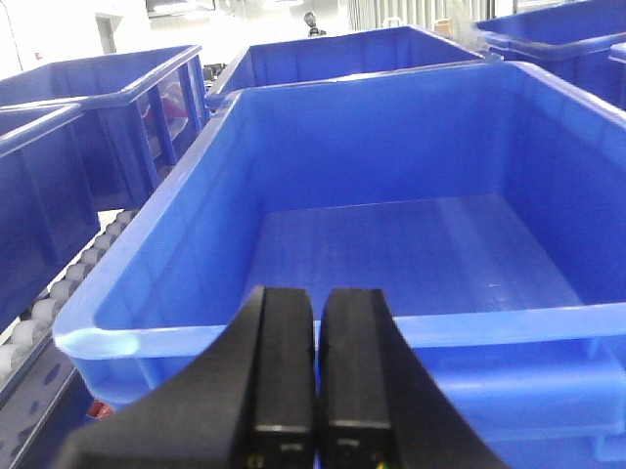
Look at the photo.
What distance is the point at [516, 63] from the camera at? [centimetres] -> approx. 50.4 centimetres
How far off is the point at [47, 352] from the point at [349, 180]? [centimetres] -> approx. 36.1 centimetres
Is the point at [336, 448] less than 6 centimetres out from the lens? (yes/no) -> no
